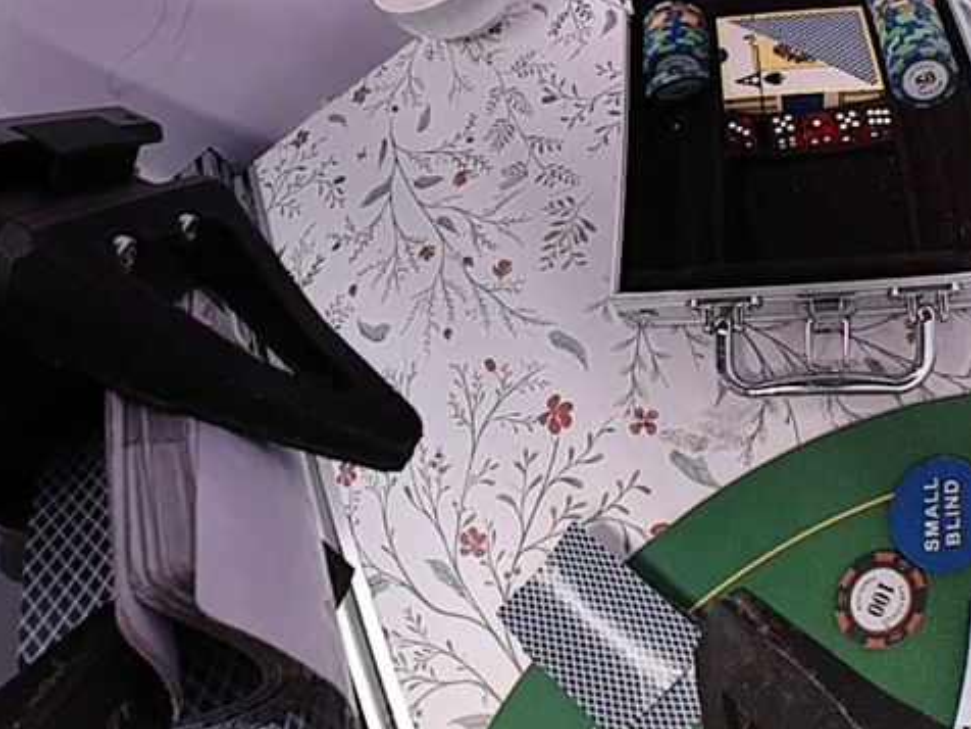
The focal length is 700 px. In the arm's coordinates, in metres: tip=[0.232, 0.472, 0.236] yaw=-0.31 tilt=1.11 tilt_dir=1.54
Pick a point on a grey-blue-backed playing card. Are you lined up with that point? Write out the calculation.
Grey-blue-backed playing card: pixel (615, 646)
Spot straight below the gripper: (681, 656)
Error right in the picture ~ -0.030 m
Error up in the picture ~ 0.008 m
Picture right, in the arm's axes = (cos(yaw), sin(yaw)) = (cos(-0.31), sin(-0.31)) = (0.952, -0.305)
Picture up, in the arm's axes = (-sin(yaw), cos(yaw)) = (0.305, 0.952)
Move = error right * picture right + error up * picture up = -0.030 * (0.952, -0.305) + 0.008 * (0.305, 0.952) = (-0.026, 0.017) m
New position = tip + move = (0.232, 0.472) + (-0.026, 0.017) = (0.206, 0.489) m
Distance to move = sqrt((-0.026)**2 + 0.017**2) = 0.031 m
Lined up (within 0.02 m)? 0.031 >= 0.02, so no
